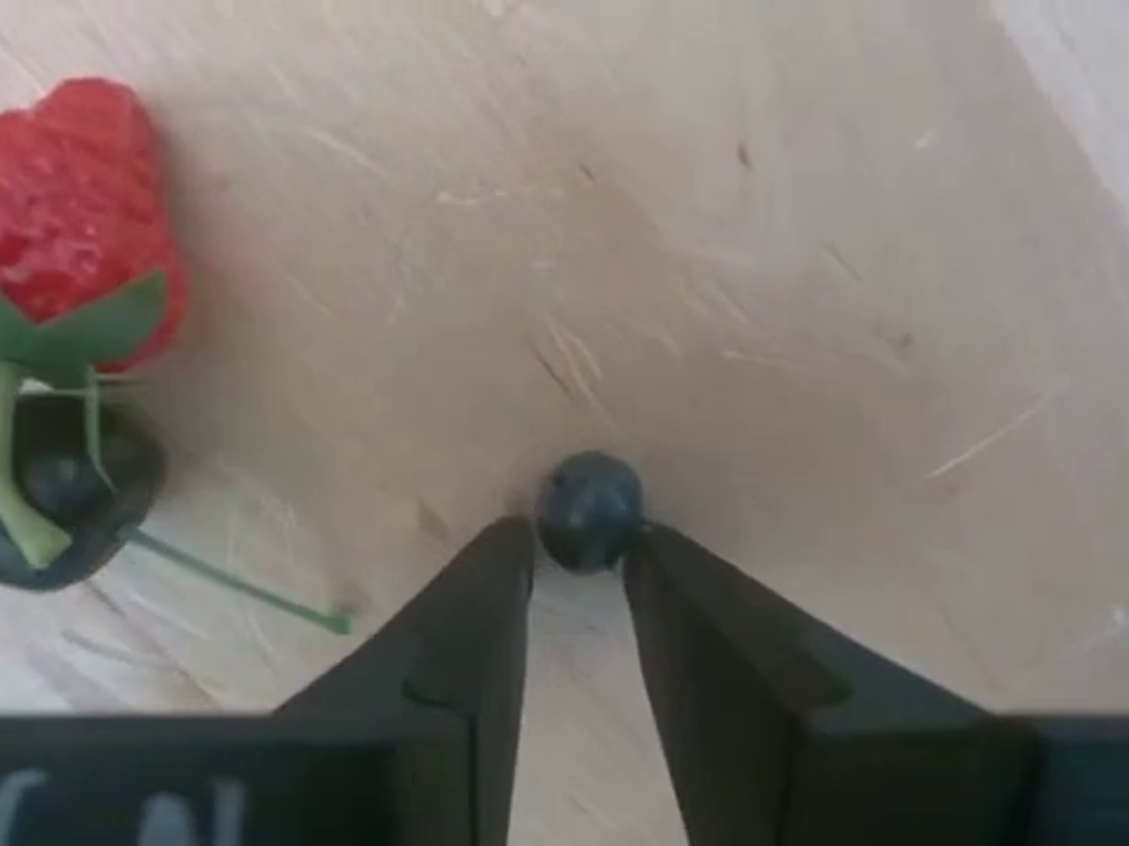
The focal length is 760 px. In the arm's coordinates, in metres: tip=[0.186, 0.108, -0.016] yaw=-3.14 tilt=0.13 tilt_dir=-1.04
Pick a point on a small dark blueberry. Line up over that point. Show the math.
Small dark blueberry: pixel (589, 511)
Spot straight below the gripper: (596, 550)
Error right in the picture ~ -0.002 m
Error up in the picture ~ 0.009 m
Picture right, in the arm's axes = (cos(yaw), sin(yaw)) = (cos(-3.14), sin(-3.14)) = (-1.000, -0.002)
Picture up, in the arm's axes = (-sin(yaw), cos(yaw)) = (0.002, -1.000)
Move = error right * picture right + error up * picture up = -0.002 * (-1.000, -0.002) + 0.009 * (0.002, -1.000) = (0.002, -0.009) m
Goal = tip + move = (0.186, 0.108) + (0.002, -0.009) = (0.188, 0.099) m
Length of the move = sqrt(0.002**2 + (-0.009)**2) = 0.009 m
Lined up before moving (within 0.02 m)? 0.009 < 0.02, so yes
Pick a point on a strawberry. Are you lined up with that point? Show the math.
Strawberry: pixel (19, 198)
Spot straight below the gripper: (596, 550)
Error right in the picture ~ -0.061 m
Error up in the picture ~ 0.047 m
Picture right, in the arm's axes = (cos(yaw), sin(yaw)) = (cos(-3.14), sin(-3.14)) = (-1.000, -0.002)
Picture up, in the arm's axes = (-sin(yaw), cos(yaw)) = (0.002, -1.000)
Move = error right * picture right + error up * picture up = -0.061 * (-1.000, -0.002) + 0.047 * (0.002, -1.000) = (0.061, -0.047) m
Goal = tip + move = (0.186, 0.108) + (0.061, -0.047) = (0.247, 0.061) m
Length of the move = sqrt(0.061**2 + (-0.047)**2) = 0.077 m
Lined up (within 0.02 m)? 0.077 >= 0.02, so no
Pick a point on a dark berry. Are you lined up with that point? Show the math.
Dark berry: pixel (43, 485)
Spot straight below the gripper: (596, 550)
Error right in the picture ~ -0.063 m
Error up in the picture ~ 0.017 m
Picture right, in the arm's axes = (cos(yaw), sin(yaw)) = (cos(-3.14), sin(-3.14)) = (-1.000, -0.002)
Picture up, in the arm's axes = (-sin(yaw), cos(yaw)) = (0.002, -1.000)
Move = error right * picture right + error up * picture up = -0.063 * (-1.000, -0.002) + 0.017 * (0.002, -1.000) = (0.063, -0.017) m
Goal = tip + move = (0.186, 0.108) + (0.063, -0.017) = (0.249, 0.091) m
Length of the move = sqrt(0.063**2 + (-0.017)**2) = 0.065 m
Lined up (within 0.02 m)? 0.065 >= 0.02, so no
